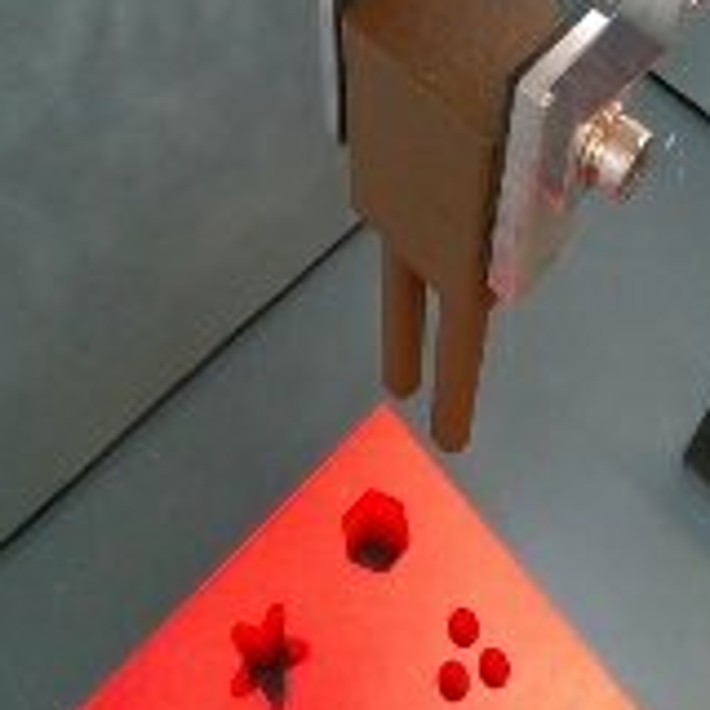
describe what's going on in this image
A gripper holds a brown block with prongs pointing down near the corner of a red board with shaped holes, over a grey surface.

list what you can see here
Metal gripper jaws, a brown pronged block, a red board with cutouts, a grey surface and part of a dark object at the right edge.

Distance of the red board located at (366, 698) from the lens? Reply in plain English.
From where the picture was taken, the red board located at (366, 698) is about 32.5 cm away.

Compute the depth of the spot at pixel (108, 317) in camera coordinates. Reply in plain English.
Looking through the camera, the spot at pixel (108, 317) is about 43.0 cm away.

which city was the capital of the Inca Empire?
Cusco

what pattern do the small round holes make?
a triangular cluster of three

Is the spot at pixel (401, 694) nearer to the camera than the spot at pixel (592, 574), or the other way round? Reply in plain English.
From the camera's viewpoint, the closer of the spot at pixel (592, 574) and the spot at pixel (401, 694) is the spot at pixel (401, 694).

